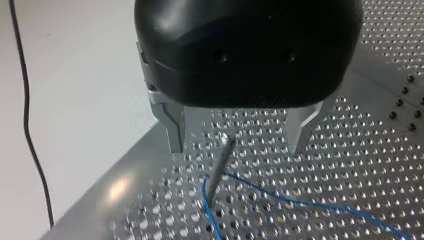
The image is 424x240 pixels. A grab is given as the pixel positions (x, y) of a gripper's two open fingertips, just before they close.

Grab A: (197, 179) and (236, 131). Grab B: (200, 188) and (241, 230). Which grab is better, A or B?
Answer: A

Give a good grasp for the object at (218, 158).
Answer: [[198, 180], [239, 132]]

